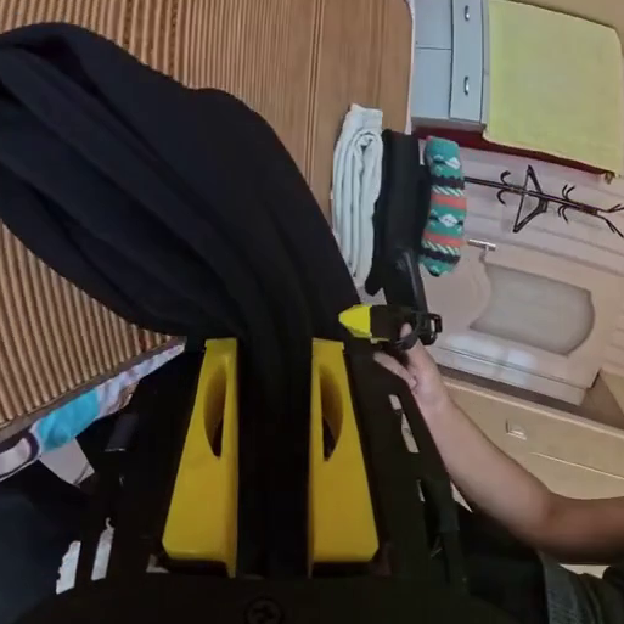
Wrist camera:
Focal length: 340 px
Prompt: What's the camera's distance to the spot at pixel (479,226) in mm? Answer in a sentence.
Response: The depth is 2051 mm.

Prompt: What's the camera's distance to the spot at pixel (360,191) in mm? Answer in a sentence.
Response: The depth is 624 mm.

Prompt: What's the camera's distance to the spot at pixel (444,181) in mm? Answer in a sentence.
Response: The depth is 749 mm.

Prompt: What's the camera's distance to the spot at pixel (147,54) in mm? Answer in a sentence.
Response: The depth is 230 mm.

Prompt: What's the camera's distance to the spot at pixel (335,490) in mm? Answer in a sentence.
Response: The depth is 68 mm.

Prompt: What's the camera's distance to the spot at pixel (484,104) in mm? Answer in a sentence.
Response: The depth is 1478 mm.

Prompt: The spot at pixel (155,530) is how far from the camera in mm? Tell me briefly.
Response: Depth: 55 mm.

